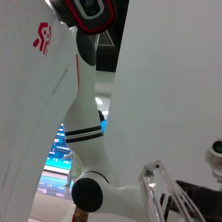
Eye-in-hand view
Question: Distance from the spot at pixel (51, 100) to the spot at pixel (62, 16)? I need it in cm. Format: JSON
Answer: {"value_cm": 9.6}

Question: Distance from the spot at pixel (180, 16) to the spot at pixel (52, 58)? I need it in cm. Format: JSON
Answer: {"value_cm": 68.4}

Question: Distance from the spot at pixel (142, 164) to the spot at pixel (135, 174)? I need it in cm. Format: JSON
Answer: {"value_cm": 3.4}

Question: Let me know the depth of the spot at pixel (135, 174). I need it in cm. Format: JSON
Answer: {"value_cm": 82.2}

Question: Is the spot at pixel (106, 73) more in the foreground than the spot at pixel (62, 16)? Format: JSON
Answer: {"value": false}

